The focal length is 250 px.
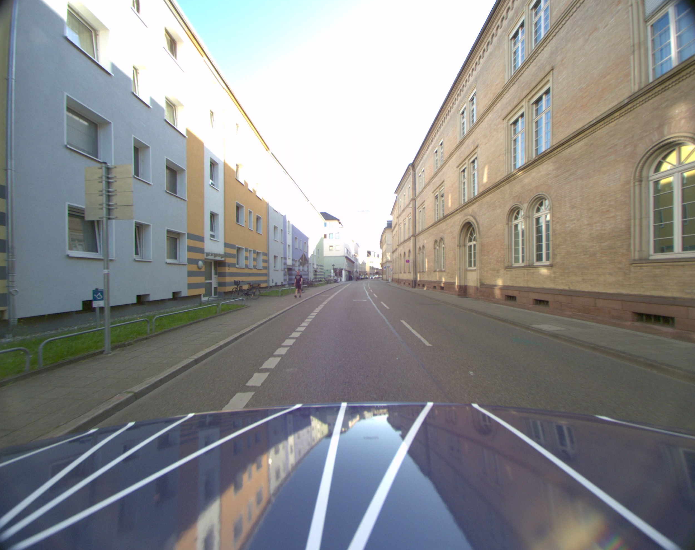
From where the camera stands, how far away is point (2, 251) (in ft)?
16.8

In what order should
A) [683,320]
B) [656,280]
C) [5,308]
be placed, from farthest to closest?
[656,280], [683,320], [5,308]

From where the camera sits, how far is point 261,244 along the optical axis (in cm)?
2001

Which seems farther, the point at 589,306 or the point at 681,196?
the point at 589,306

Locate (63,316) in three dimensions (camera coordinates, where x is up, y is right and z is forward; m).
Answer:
(-1.04, -7.13, 6.27)

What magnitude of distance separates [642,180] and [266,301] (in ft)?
49.1

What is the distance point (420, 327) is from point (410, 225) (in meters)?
25.3

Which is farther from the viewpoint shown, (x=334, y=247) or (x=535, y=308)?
(x=334, y=247)

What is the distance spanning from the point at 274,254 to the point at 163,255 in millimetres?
13432

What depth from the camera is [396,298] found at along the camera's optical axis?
17685mm

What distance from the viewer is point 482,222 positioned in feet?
46.5

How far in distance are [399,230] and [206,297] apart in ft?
98.5

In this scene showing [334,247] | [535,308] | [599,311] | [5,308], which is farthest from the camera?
[334,247]

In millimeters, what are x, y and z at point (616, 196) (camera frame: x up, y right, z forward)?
(2120, 7254, 6981)

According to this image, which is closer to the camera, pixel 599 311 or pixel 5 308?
pixel 5 308

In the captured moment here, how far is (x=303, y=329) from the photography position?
778cm

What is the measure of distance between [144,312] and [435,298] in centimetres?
1567

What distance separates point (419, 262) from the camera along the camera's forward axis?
91.5ft

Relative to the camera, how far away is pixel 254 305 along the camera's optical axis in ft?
42.9

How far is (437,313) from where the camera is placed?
11.3 m

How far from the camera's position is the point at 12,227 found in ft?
17.5

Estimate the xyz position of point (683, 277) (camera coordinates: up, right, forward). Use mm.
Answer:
(-47, 7229, 5578)

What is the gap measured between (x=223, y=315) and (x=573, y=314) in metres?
12.0
